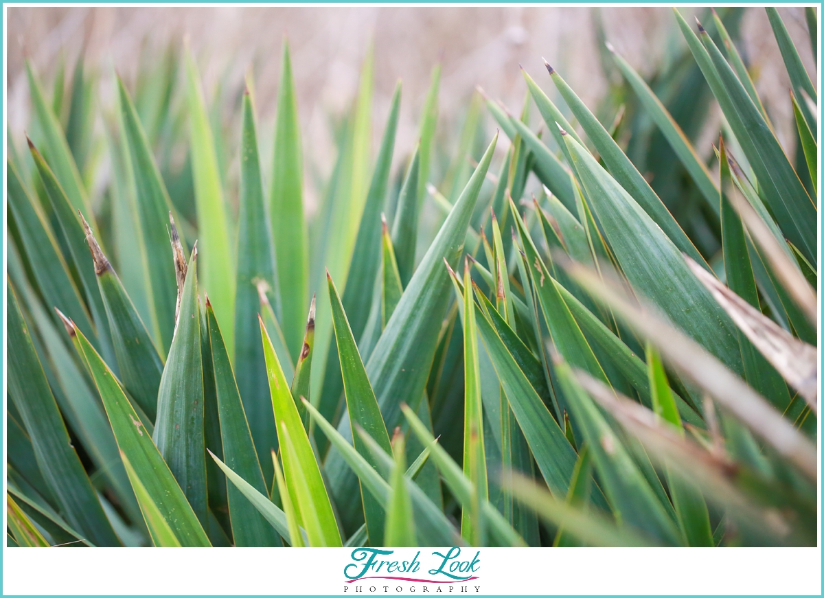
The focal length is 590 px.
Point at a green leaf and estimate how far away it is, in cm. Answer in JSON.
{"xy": [254, 292], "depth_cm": 60.5}
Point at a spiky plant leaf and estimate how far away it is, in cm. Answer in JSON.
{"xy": [288, 209], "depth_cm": 69.1}
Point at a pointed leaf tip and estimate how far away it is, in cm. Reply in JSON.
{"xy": [95, 248], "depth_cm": 46.7}
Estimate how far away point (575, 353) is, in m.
0.437
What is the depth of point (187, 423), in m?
0.471
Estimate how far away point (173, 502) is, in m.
0.453
